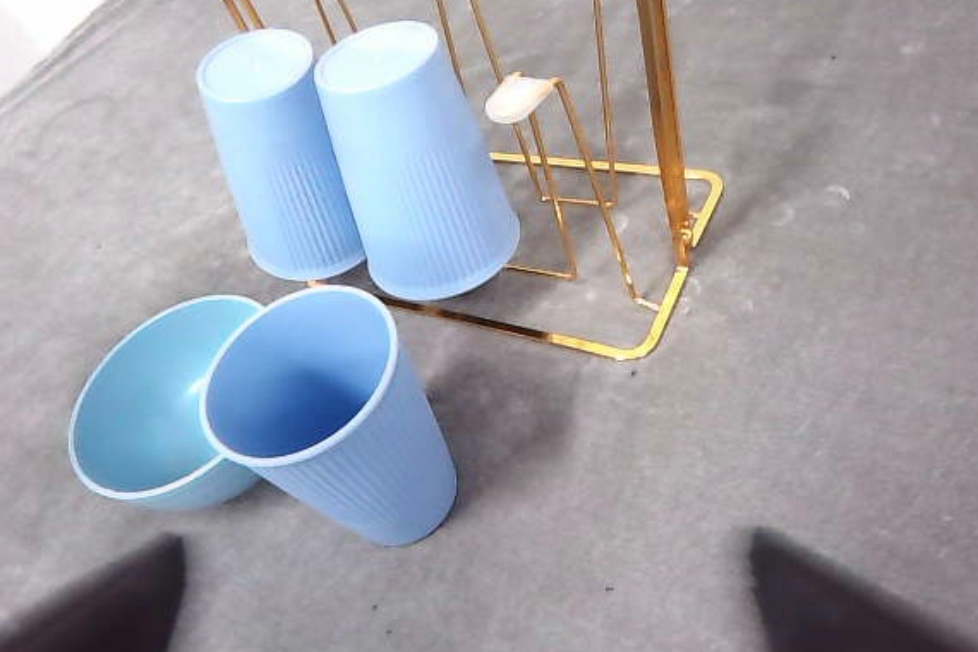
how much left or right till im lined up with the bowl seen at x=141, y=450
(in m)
Left: 0.17 m.
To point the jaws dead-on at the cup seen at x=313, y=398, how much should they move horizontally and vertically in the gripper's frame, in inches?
Left: 3 in, down: 3 in.
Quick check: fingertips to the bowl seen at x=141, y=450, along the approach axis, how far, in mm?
269 mm.
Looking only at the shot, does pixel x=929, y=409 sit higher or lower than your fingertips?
Higher.
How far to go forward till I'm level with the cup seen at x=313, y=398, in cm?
22 cm.
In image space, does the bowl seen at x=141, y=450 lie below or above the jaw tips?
Above.
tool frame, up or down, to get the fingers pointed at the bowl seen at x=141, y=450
Down.
